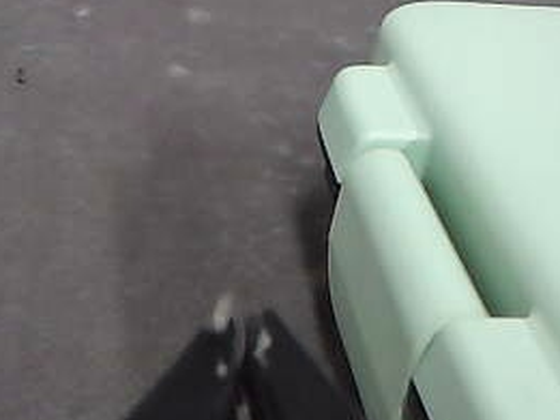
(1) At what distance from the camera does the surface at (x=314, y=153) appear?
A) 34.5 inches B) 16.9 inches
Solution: B
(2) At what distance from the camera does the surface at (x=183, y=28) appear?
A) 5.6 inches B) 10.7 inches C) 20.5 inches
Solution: C
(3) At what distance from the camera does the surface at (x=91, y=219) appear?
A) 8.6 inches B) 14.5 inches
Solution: B
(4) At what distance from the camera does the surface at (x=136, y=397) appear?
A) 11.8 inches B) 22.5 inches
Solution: A
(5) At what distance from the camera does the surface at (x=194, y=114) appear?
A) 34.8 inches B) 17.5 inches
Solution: B
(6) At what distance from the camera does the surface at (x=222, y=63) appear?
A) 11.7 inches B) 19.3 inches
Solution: B
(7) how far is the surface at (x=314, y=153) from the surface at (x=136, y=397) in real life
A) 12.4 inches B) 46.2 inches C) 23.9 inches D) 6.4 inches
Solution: D
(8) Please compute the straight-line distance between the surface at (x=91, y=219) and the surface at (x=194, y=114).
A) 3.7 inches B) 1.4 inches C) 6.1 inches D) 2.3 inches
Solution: A
